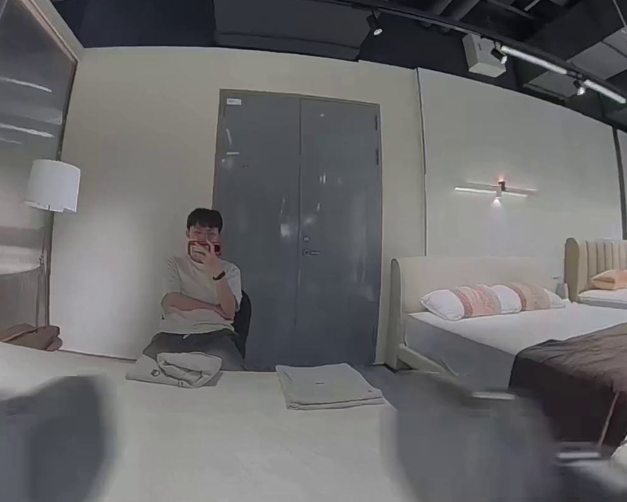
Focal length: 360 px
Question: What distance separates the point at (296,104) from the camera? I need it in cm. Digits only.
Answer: 293.8

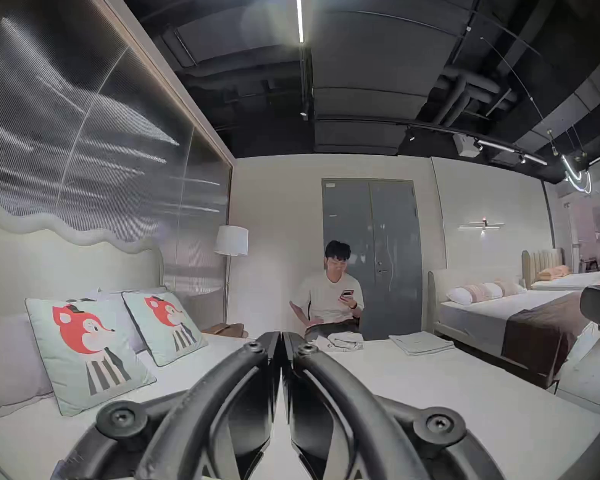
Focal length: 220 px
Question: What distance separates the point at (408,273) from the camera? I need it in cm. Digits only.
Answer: 284.8

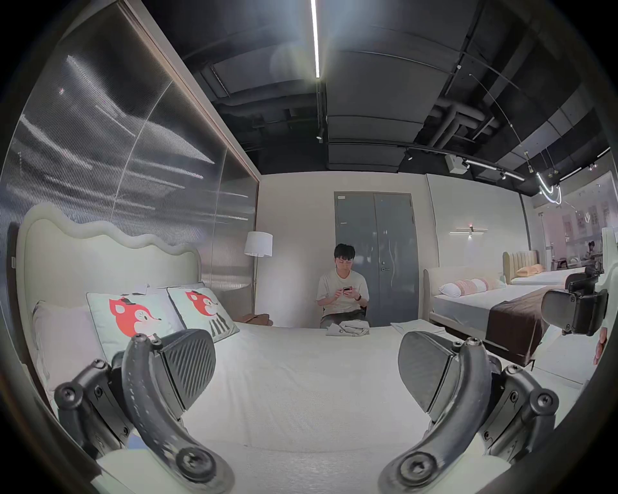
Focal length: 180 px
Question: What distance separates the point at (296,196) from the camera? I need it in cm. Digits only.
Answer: 316.6

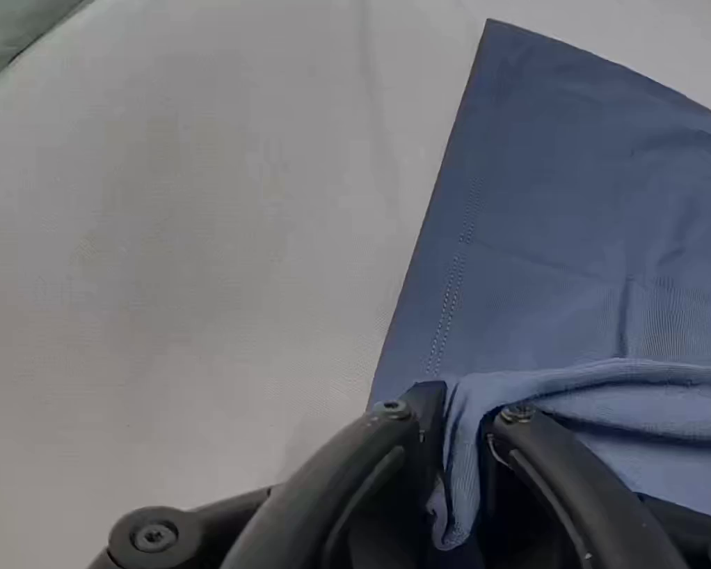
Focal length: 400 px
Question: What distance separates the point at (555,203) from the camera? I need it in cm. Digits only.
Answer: 15.5

